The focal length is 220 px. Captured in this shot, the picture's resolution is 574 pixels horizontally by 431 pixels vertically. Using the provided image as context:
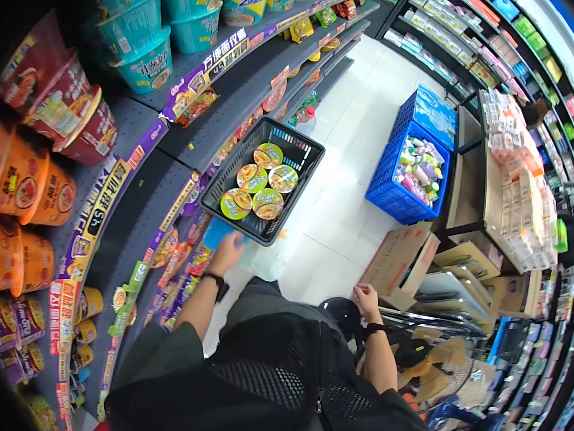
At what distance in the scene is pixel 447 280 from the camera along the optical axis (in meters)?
1.04

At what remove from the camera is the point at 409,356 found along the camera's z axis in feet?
1.79

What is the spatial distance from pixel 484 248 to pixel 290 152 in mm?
1487

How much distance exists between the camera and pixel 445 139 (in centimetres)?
144.0

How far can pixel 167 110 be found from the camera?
331 mm

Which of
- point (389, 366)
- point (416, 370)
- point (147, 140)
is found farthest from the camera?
point (416, 370)

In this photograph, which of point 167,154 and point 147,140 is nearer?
point 147,140

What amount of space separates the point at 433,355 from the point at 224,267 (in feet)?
2.88

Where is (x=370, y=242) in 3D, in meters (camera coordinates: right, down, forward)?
(0.628, 0.203, 1.573)

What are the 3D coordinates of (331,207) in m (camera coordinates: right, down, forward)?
(0.332, -0.063, 1.609)

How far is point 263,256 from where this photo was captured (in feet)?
3.31

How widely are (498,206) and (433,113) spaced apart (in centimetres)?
104.2

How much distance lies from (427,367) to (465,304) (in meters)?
0.95

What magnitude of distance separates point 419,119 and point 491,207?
95.6cm

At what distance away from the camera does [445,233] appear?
1223 mm

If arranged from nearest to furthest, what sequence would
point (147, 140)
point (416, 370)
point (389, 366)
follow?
point (147, 140), point (389, 366), point (416, 370)

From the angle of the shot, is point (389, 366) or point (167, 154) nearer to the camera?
point (389, 366)

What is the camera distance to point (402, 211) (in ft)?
4.93

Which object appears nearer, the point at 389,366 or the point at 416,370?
the point at 389,366

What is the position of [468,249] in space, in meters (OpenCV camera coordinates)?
(1.274, 0.233, 1.143)

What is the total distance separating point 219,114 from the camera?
2.117 feet

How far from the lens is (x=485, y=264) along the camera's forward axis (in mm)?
1100

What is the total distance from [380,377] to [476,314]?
130.6 centimetres
